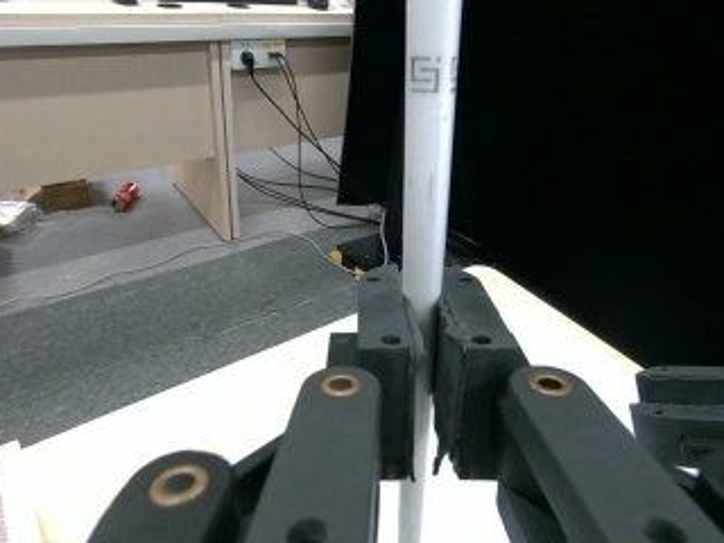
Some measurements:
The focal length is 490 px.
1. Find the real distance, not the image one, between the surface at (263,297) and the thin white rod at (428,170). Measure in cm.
My estimate is 149.8 cm.
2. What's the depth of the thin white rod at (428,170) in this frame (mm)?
Roughly 82 mm.
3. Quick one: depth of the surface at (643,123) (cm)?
It's roughly 98.1 cm from the lens.
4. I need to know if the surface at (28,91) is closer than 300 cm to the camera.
yes
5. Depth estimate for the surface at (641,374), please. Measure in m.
I'd say 0.210 m.
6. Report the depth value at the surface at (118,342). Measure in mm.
The camera is 1327 mm from the surface at (118,342).
